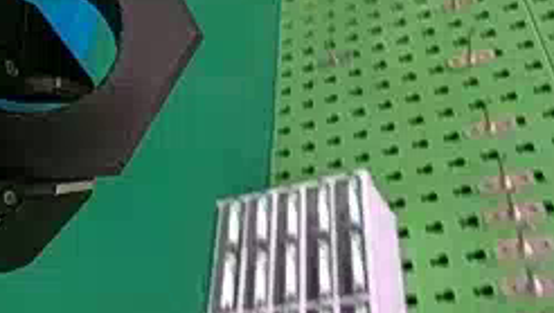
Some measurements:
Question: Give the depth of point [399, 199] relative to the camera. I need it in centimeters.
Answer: 75.4 centimeters

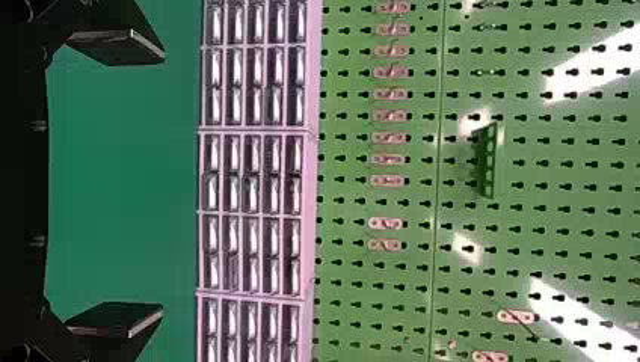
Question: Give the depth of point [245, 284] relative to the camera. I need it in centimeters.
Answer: 65.2 centimeters

